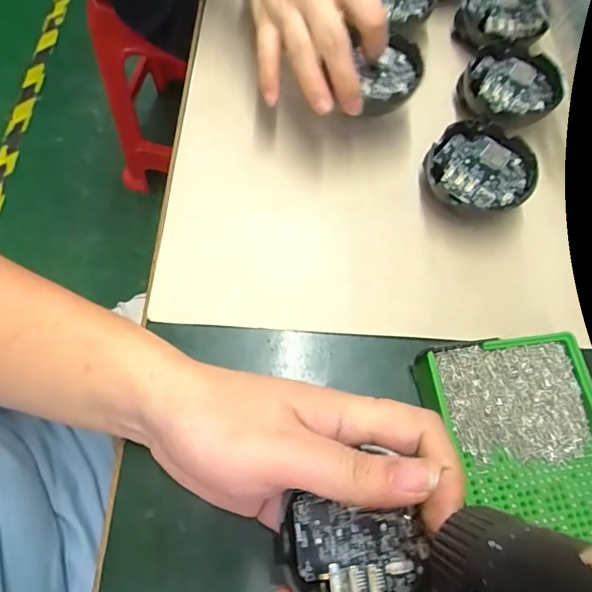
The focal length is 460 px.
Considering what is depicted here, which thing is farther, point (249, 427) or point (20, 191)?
point (20, 191)

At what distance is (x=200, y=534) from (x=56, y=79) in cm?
146.7

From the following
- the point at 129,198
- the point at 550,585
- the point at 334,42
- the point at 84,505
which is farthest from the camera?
the point at 129,198

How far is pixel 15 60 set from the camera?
55.95 inches

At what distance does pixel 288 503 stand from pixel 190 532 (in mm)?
74

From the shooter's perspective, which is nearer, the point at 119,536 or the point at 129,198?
the point at 119,536

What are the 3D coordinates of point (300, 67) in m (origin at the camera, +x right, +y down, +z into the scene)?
(0.003, -0.146, 0.293)

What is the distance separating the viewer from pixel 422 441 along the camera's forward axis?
0.200 metres

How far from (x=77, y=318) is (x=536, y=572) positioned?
0.222 m

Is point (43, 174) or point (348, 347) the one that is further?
point (43, 174)

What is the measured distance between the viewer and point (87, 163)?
48.48 inches

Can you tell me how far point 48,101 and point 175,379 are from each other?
140.9cm

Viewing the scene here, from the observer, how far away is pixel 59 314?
0.786 feet

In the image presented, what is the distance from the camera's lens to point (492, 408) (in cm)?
25.6

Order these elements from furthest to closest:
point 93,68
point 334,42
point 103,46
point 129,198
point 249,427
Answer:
point 93,68, point 129,198, point 103,46, point 334,42, point 249,427

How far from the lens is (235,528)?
251 mm

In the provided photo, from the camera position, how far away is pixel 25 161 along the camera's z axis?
1249 mm

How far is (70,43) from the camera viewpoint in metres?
1.362

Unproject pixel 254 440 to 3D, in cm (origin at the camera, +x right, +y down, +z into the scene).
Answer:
(-1.7, 6.0, 19.1)

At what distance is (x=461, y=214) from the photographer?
327 millimetres

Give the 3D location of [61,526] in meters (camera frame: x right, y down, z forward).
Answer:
(-0.173, 0.171, 0.339)

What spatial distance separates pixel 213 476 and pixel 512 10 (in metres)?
0.413

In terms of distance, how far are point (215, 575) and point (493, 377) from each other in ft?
0.610
